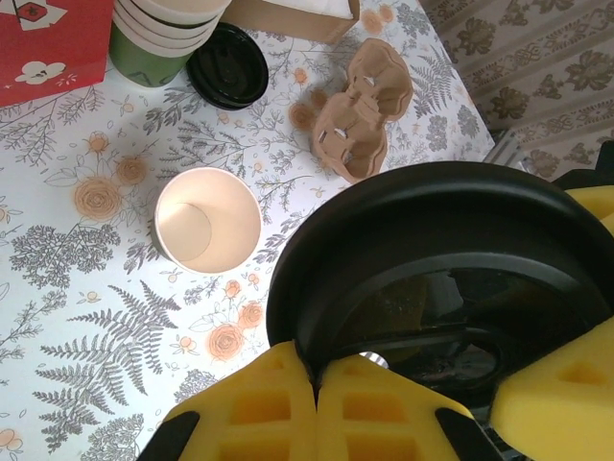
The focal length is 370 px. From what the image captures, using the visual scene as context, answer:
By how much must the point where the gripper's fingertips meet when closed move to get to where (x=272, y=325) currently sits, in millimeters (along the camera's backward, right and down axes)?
(-6, -12, -9)

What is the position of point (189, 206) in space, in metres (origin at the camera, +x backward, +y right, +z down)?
(-0.399, -0.129, -0.027)

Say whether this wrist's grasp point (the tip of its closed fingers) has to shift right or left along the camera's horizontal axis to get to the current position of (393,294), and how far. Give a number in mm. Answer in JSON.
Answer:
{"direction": "right", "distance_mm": 17}

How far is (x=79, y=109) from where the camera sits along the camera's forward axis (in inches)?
13.99

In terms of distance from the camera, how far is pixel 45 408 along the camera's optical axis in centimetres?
32.0

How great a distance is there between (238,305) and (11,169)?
0.809ft

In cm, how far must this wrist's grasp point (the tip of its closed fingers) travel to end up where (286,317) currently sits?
1.5

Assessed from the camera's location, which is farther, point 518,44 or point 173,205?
point 518,44

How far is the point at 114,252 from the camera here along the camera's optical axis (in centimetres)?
36.0

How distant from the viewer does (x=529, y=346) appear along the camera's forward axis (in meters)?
0.09

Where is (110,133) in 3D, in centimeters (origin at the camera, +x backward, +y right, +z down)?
(-36.7, -19.8, -9.7)

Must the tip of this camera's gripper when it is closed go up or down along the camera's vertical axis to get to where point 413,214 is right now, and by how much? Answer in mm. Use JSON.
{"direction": "up", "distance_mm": 38}

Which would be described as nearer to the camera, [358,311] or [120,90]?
[358,311]

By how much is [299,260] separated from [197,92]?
386mm

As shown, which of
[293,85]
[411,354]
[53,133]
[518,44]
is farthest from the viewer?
[518,44]

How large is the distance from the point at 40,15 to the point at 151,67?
9.6 centimetres

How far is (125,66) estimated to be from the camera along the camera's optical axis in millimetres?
346

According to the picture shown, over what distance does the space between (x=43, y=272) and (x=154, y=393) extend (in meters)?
0.15

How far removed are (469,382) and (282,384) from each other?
0.07m

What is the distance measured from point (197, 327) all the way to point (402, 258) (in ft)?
1.18

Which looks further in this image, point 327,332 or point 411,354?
point 411,354

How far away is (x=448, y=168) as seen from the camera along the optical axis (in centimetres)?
8.2

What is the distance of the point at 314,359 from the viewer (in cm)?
8.2

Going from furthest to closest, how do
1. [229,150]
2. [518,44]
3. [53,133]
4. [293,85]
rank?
[518,44]
[293,85]
[229,150]
[53,133]

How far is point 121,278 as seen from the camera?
360 mm

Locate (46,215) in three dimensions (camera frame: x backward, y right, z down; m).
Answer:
(-0.333, -0.238, -0.014)

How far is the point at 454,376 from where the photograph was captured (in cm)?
10.8
